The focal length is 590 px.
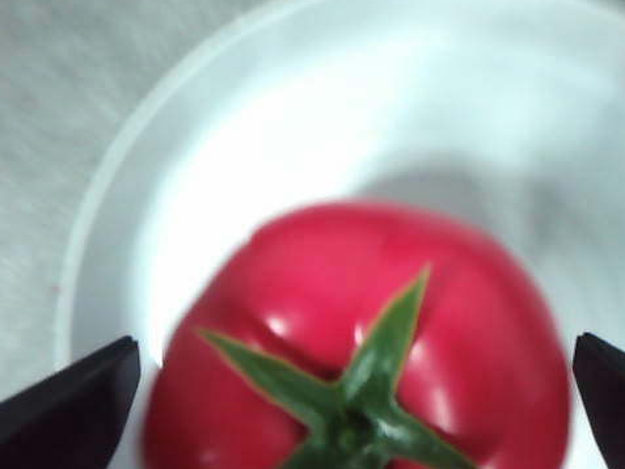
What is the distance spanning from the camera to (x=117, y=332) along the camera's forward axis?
0.559ft

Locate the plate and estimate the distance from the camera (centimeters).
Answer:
[321,109], 15.6 centimeters

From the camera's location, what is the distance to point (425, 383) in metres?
0.097

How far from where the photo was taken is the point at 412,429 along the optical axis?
9.5 centimetres

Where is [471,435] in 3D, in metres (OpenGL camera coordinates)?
(0.026, -0.033, -0.096)

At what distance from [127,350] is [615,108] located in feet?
0.394

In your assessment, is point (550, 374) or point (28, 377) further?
point (28, 377)

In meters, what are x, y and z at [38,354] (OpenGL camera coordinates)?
(-0.084, -0.037, -0.191)

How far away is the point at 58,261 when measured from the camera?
188 mm

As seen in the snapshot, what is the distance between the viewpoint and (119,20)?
0.588 feet

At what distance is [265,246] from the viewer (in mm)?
112

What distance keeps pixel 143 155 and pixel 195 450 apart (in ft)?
0.283

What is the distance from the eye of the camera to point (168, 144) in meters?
0.162

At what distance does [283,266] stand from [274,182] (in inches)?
2.27

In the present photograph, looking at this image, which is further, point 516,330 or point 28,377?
point 28,377

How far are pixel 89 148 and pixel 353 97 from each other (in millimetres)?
84

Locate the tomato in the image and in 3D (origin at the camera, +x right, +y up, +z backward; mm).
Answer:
[355,341], at (7, -18, -100)

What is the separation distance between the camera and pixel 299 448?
96 millimetres

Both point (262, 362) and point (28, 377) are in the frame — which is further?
point (28, 377)
